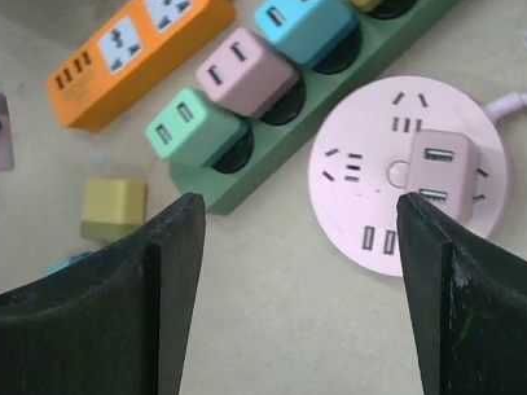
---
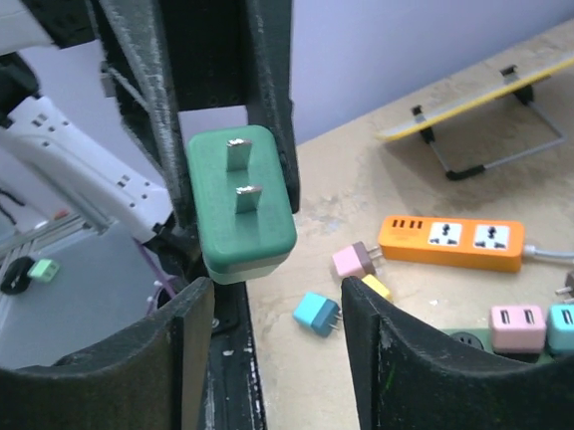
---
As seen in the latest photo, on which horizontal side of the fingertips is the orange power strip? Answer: right
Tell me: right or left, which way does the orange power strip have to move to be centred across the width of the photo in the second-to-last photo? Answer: right
